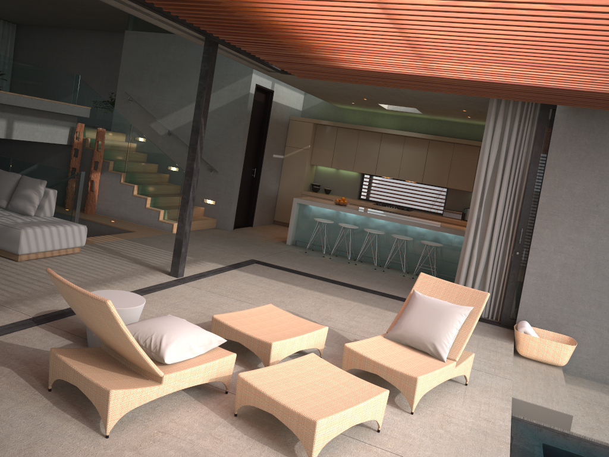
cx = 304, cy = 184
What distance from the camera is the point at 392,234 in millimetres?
9413

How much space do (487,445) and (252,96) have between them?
26.4 ft

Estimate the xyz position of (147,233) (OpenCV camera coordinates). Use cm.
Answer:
(-265, 83, 890)

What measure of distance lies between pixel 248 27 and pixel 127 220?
6.15 meters

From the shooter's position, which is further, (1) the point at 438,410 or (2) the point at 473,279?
(2) the point at 473,279

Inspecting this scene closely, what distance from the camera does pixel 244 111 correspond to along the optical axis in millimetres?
10382

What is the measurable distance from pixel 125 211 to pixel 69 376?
22.2ft

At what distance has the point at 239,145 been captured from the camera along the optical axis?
1042 centimetres

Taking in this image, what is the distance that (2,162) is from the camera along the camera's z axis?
8.06m

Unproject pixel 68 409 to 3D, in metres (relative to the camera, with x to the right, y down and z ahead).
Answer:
(-1.45, 1.38, 3.24)

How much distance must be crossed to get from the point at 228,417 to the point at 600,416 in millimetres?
3907

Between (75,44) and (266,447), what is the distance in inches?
596

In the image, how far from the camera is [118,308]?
4008 millimetres

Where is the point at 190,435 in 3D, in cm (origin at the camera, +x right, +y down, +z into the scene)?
(-69, 151, 317)

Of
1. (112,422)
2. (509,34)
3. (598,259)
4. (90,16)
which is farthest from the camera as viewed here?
(90,16)

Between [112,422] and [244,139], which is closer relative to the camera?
[112,422]

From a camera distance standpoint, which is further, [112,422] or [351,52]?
[351,52]

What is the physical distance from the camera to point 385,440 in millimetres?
3478

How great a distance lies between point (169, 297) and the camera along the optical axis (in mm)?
5746

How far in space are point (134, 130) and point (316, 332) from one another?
21.5 feet

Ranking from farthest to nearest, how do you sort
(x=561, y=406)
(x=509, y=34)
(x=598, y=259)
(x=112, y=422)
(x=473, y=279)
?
(x=473, y=279) > (x=598, y=259) > (x=561, y=406) > (x=509, y=34) > (x=112, y=422)

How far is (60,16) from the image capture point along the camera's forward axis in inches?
548

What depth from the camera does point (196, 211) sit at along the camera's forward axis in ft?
34.3
